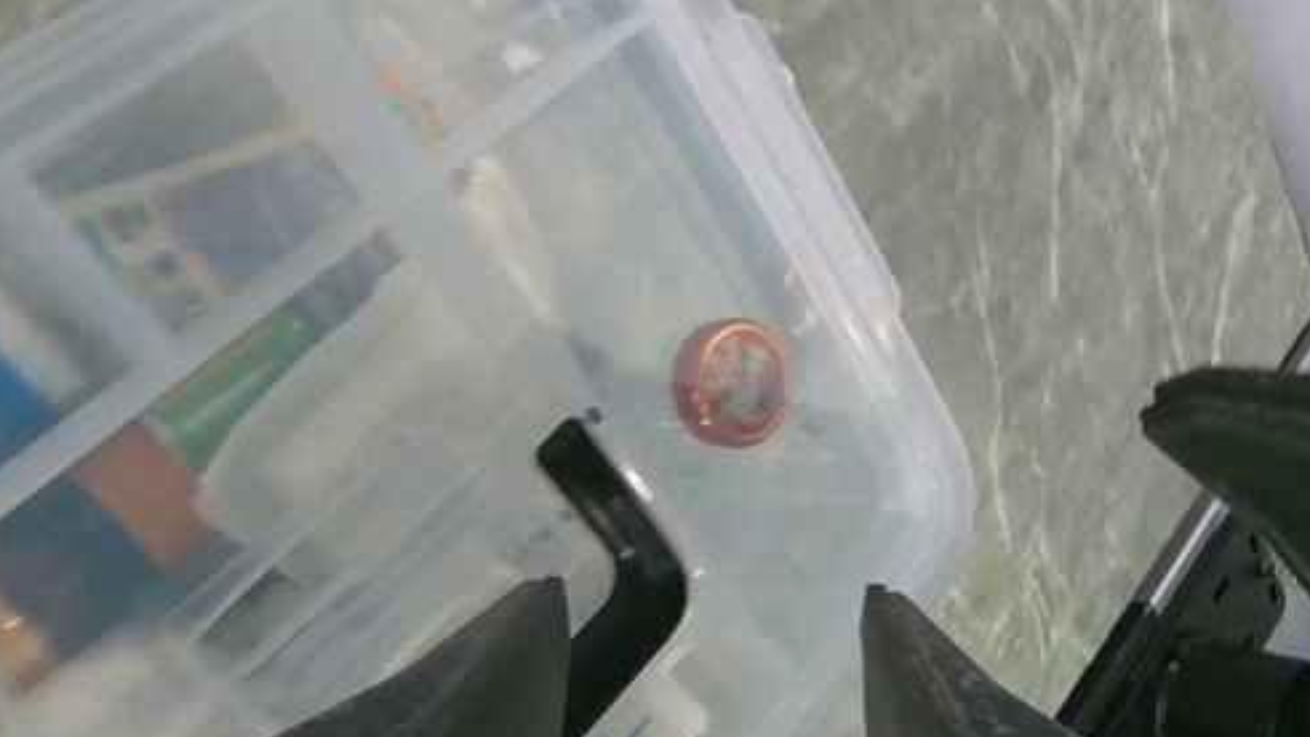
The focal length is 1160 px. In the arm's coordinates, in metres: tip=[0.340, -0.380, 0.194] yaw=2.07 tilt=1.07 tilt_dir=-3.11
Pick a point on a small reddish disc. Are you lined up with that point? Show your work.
Small reddish disc: pixel (735, 375)
Spot straight below the gripper: (533, 584)
Error right in the picture: about 0.038 m
Error up in the picture: about 0.036 m
Picture right, in the arm's axes = (cos(yaw), sin(yaw)) = (cos(2.07), sin(2.07)) = (-0.479, 0.878)
Picture up, in the arm's axes = (-sin(yaw), cos(yaw)) = (-0.878, -0.479)
Move = error right * picture right + error up * picture up = 0.038 * (-0.479, 0.878) + 0.036 * (-0.878, -0.479) = (-0.050, 0.016) m
New position = tip + move = (0.340, -0.380) + (-0.050, 0.016) = (0.290, -0.364) m
Length of the move = sqrt((-0.050)^2 + 0.016^2) = 0.052 m
Lined up (within 0.02 m)? 0.052 >= 0.02, so no
